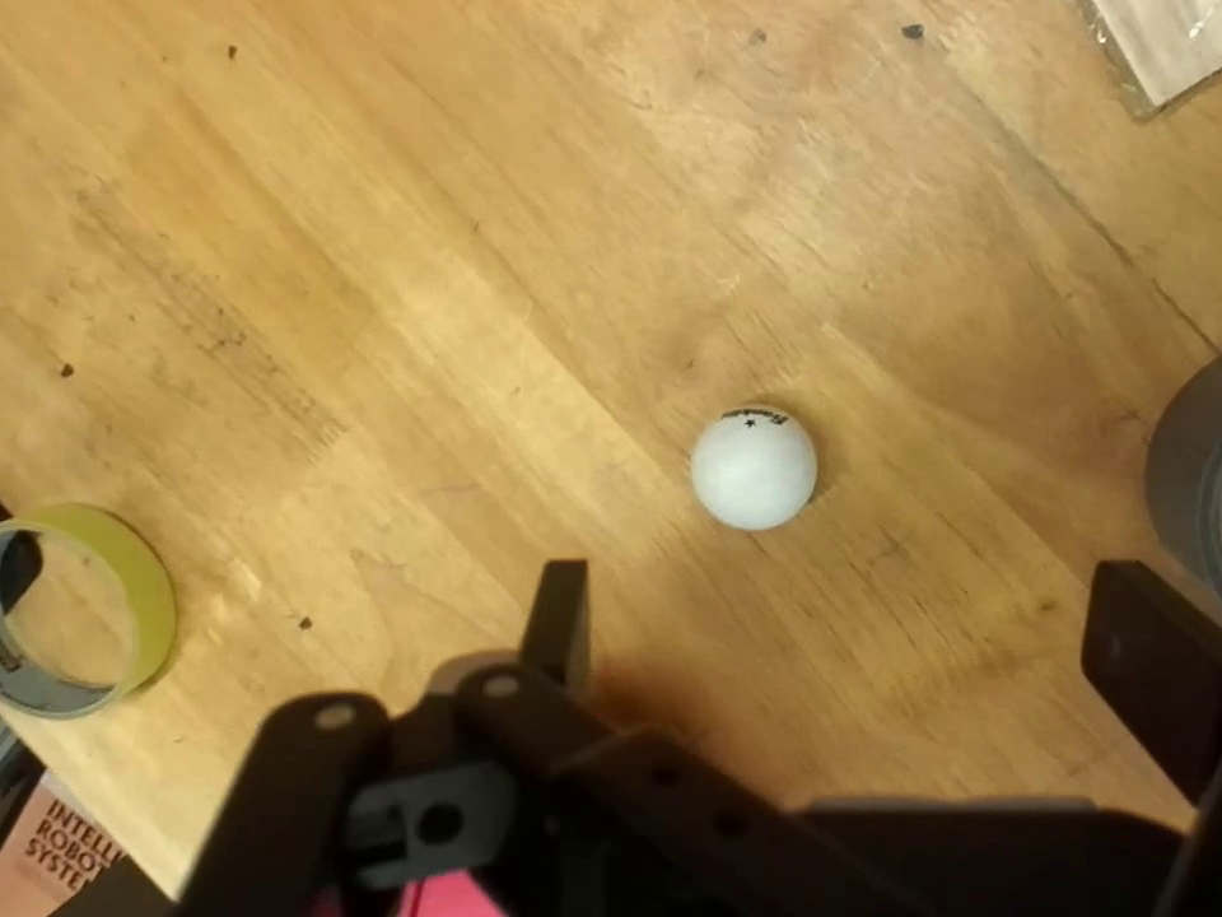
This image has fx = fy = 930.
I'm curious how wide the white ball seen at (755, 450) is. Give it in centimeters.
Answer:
It's about 3.8 centimeters across.
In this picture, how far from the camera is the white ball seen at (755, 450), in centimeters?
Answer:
Maybe 28.2 centimeters.
